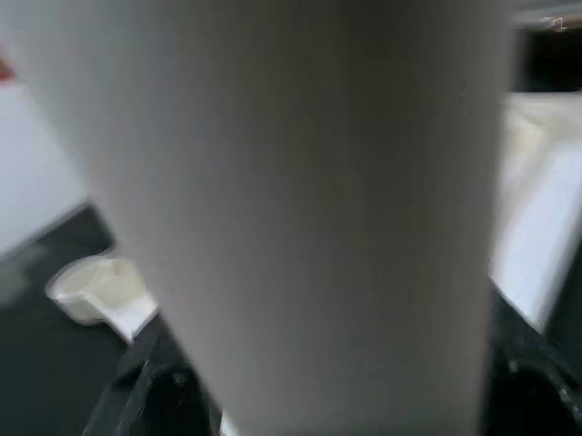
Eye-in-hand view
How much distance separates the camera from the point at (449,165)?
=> 4.6 centimetres.
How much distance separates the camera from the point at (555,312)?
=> 25.7 centimetres.
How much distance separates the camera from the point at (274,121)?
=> 4.2 centimetres.
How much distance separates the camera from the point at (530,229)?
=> 32.0 centimetres.
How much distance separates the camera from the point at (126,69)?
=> 4.3 centimetres.
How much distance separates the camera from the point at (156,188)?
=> 5.0 centimetres.
